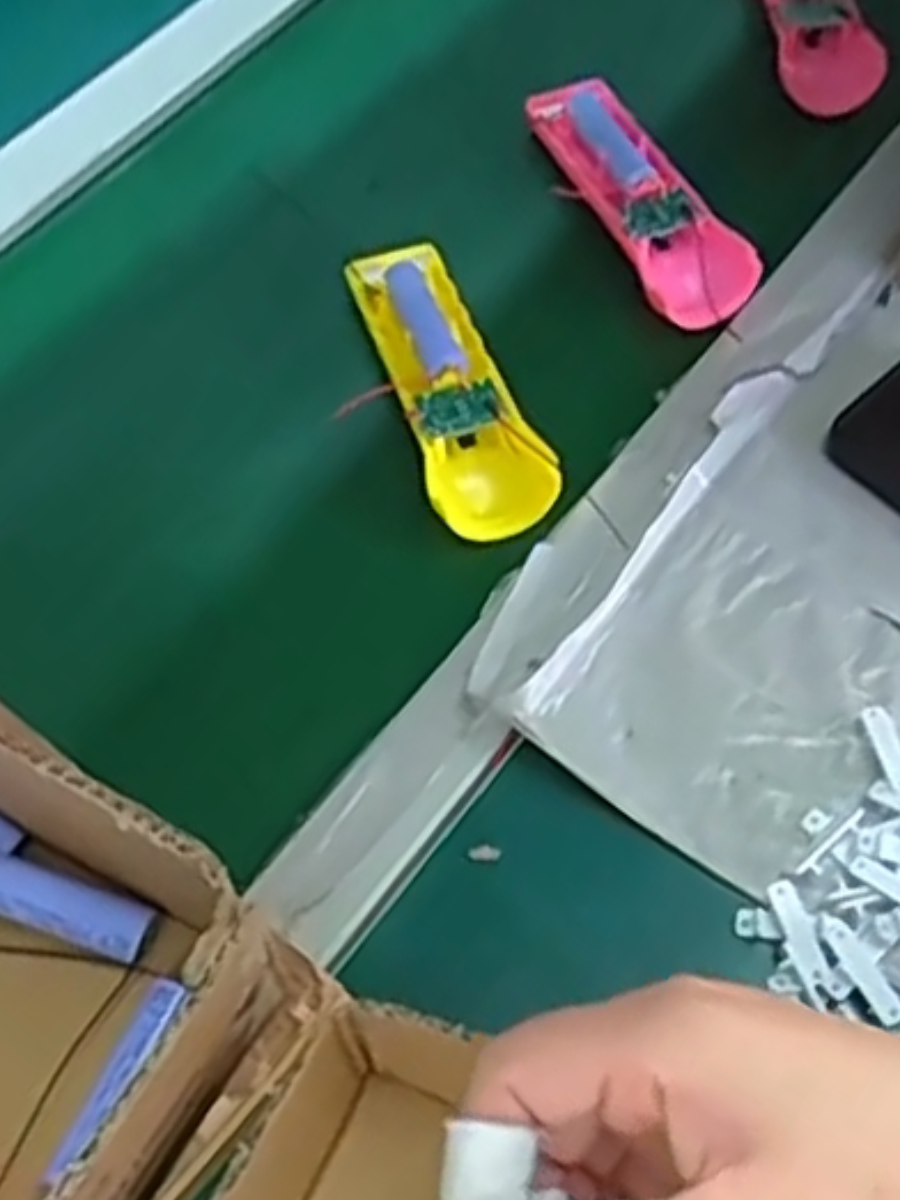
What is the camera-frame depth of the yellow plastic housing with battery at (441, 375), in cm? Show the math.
Edges: (363, 256), (523, 533)
True size across the view ≈ 13.5 cm
Apparent size = √((523 - 363)² + (533 - 256)²) = 320 px
Focal length ≈ 1380 px
Depth = focal length × true size / apparent size = 1380 × 13.5 / 320 = 58.2 cm
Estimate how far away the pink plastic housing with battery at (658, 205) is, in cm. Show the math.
Edges: (535, 94), (734, 315)
True size across the view ≈ 13.7 cm
Apparent size = √((734 - 535)² + (315 - 94)²) = 297 px
Depth = focal length × true size / apparent size = 1380 × 13.7 / 297 = 63.7 cm
